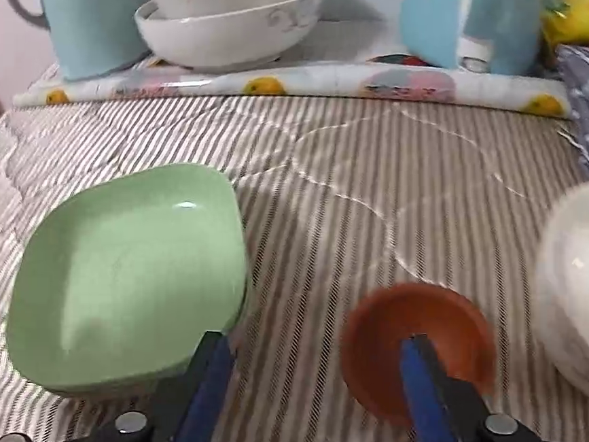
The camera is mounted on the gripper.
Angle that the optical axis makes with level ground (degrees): 49
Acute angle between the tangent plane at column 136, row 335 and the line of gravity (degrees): 89
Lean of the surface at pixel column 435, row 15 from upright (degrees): 3
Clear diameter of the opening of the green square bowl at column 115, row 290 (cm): 14.2
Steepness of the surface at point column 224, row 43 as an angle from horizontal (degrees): 75
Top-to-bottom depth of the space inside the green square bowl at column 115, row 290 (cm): 3.3
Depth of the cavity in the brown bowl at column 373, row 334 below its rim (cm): 1.9
